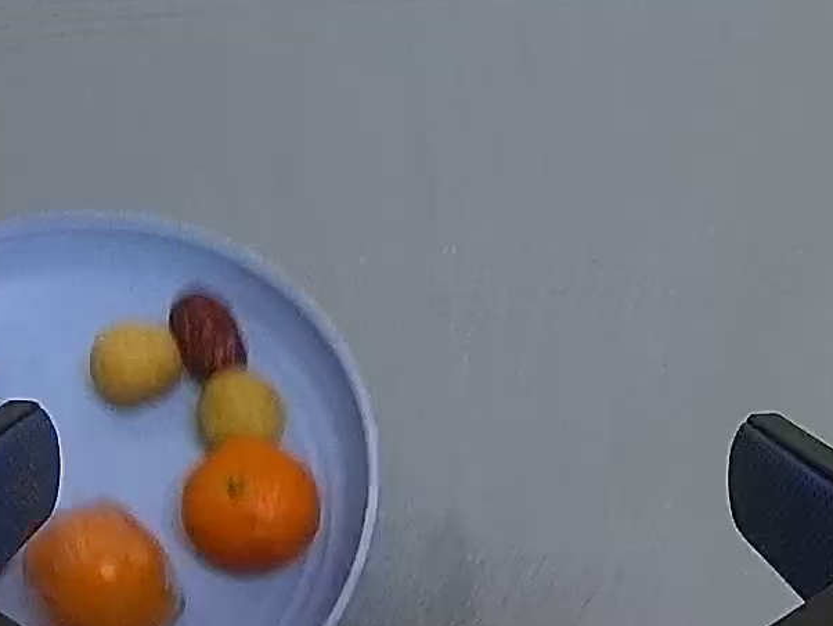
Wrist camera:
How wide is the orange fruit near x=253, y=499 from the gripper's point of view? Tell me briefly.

roughly 3.7 cm

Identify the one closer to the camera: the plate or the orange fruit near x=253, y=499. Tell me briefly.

Closer: the orange fruit

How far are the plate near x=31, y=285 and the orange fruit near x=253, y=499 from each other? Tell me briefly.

approx 12.9 cm

